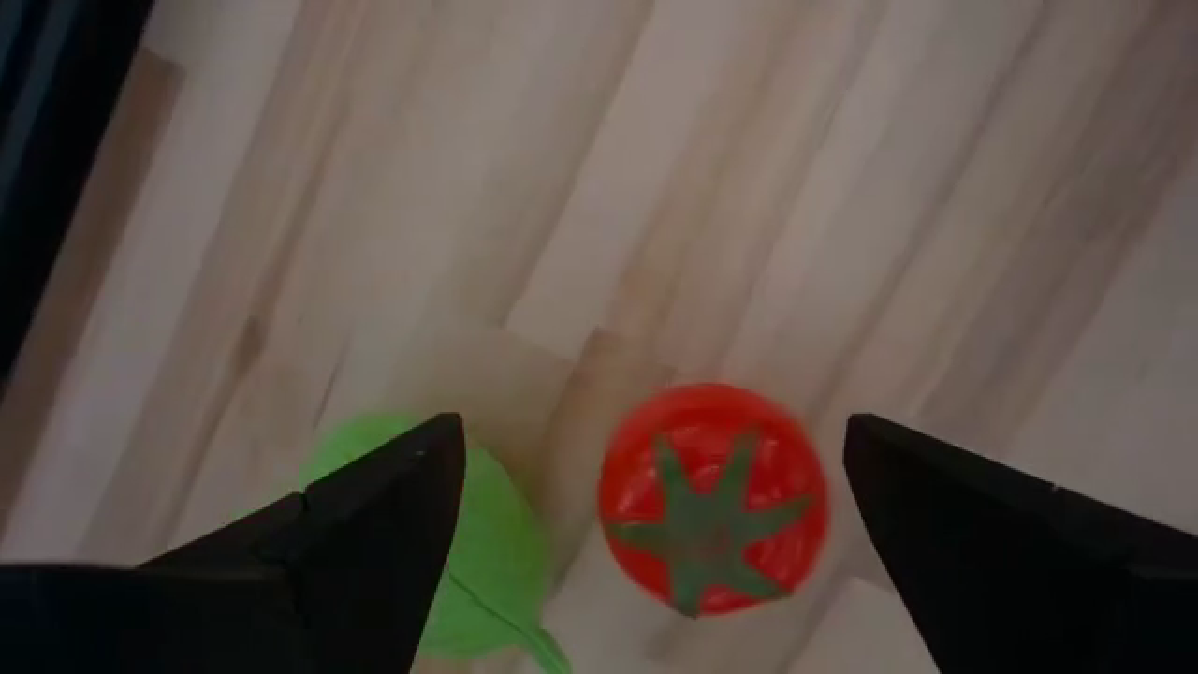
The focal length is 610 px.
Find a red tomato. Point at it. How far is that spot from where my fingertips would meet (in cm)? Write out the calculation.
Where the fingertips would meet: at (658, 448), depth ≈ 11.0 cm
Red tomato: at (714, 497), depth ≈ 12.6 cm
Forward = object depth - fingertip depth = 12.6 - 11.0 = 1.6 cm
Right of the fingertips ≈ 1.3 cm
Down from the fingertips ≈ 1.3 cm
Straight-line distance = √(forward² + right² + down²) = √(1.6² + 1.3² + 1.3²) = 2.4 cm
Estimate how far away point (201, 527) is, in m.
0.186
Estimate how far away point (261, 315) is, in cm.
17.9
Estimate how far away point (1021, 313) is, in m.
0.163
